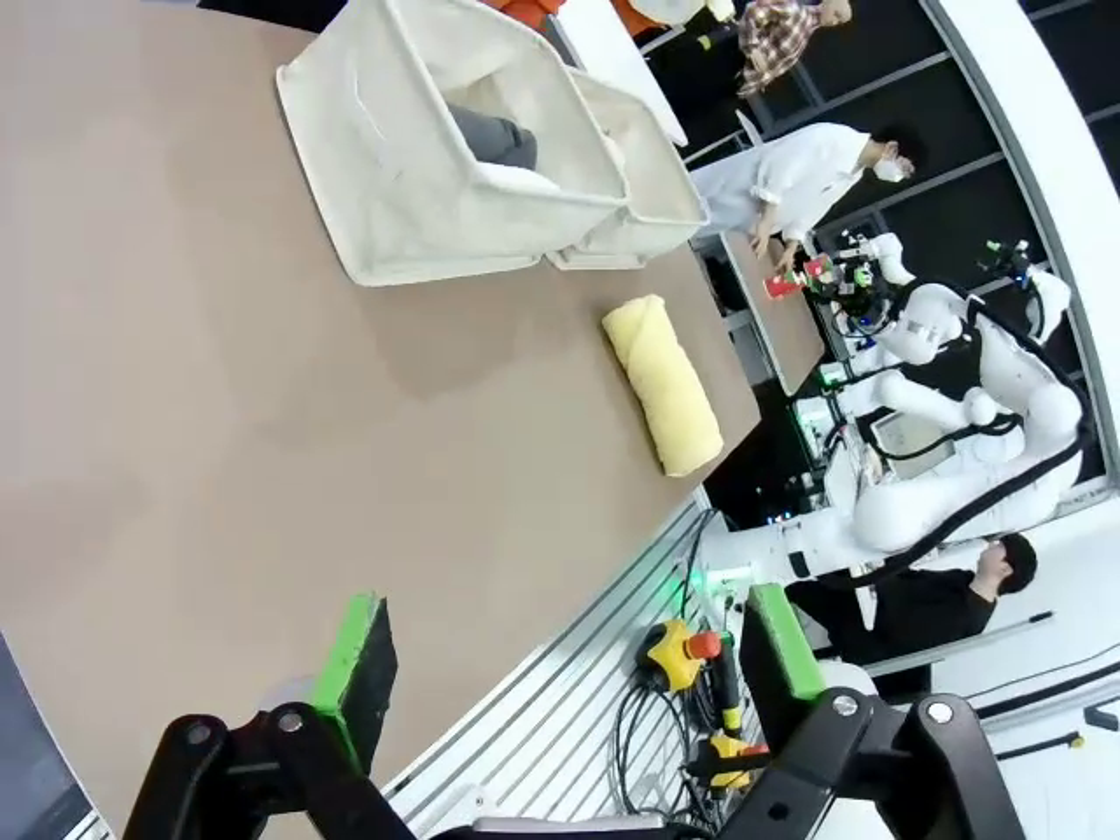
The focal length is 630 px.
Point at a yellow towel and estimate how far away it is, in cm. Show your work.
Pixel: (683, 424)
Edges: (630, 301), (699, 466)
Span in pixels = √((699 − 630)² + (466 − 301)²) = 179 px
True span ≈ 20.9 cm
Depth = focal length × true span / span in pixels = 630 × 20.9 / 179 = 73.6 cm
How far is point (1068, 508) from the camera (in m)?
3.417
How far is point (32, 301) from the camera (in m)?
0.245
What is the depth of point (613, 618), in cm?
83.1
